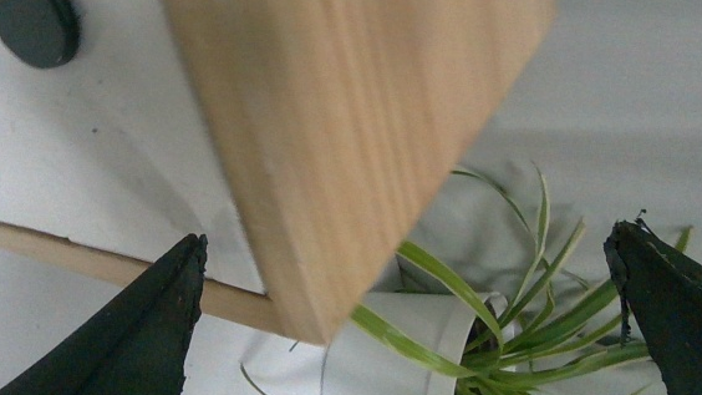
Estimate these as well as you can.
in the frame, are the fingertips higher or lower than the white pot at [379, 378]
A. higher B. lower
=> A
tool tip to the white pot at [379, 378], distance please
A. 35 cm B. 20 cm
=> A
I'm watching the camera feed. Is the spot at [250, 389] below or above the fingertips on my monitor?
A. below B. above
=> A
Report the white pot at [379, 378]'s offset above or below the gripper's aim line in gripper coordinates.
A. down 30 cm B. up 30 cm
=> A
